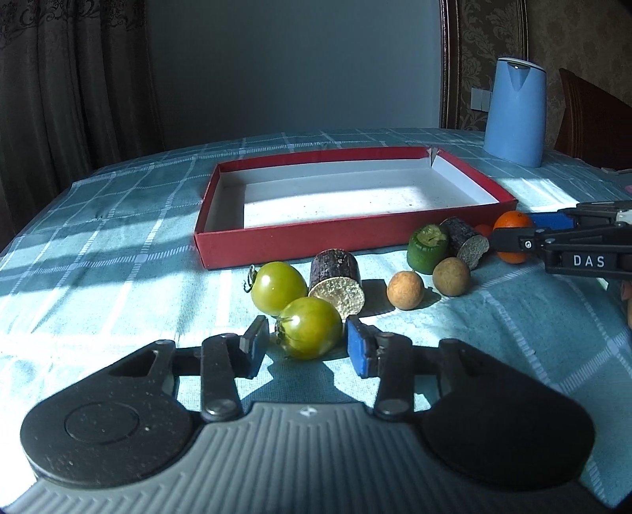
Q: I'm checking: the spot at (58, 262) further than 10 centimetres from the camera? True or false?
A: true
Q: For the log: distance between the spot at (129, 97) and the spot at (450, 20)? Measure in cm.
A: Taking depth into account, the spot at (129, 97) and the spot at (450, 20) are 129.4 centimetres apart.
Q: dist the spot at (58, 262) to the spot at (395, 383)? Measure in cm.
A: The spot at (395, 383) lies at a distance from the spot at (58, 262) of about 35.4 centimetres.
